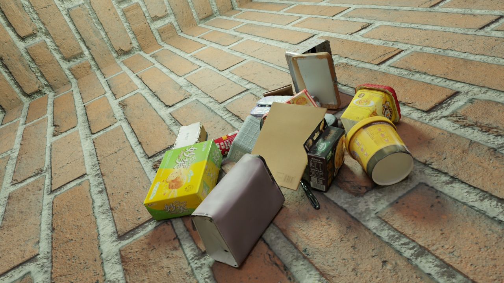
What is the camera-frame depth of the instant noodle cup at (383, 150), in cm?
78.4
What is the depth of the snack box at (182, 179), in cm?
95.8
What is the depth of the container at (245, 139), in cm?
98.2
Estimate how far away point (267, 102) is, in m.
1.075
